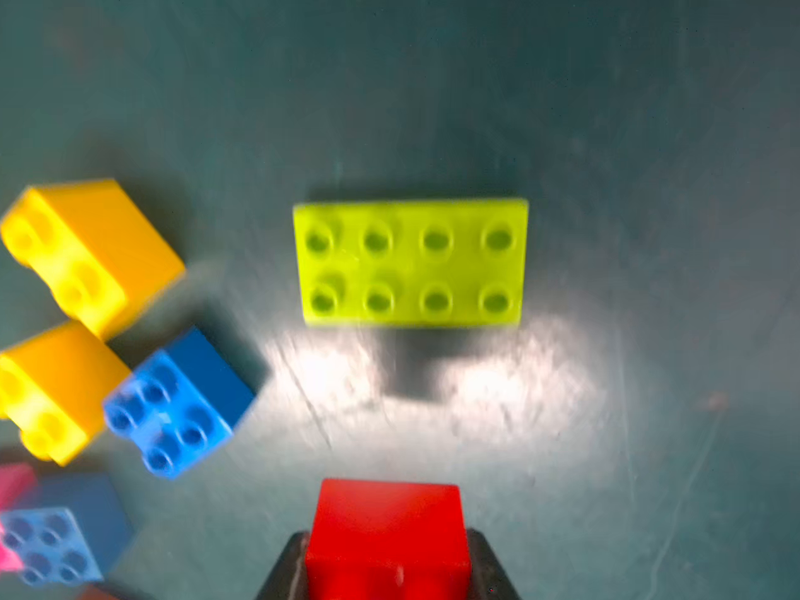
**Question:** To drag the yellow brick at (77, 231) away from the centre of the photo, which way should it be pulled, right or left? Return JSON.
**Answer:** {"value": "left"}

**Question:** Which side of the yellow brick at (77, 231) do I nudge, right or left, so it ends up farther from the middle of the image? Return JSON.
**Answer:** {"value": "right"}

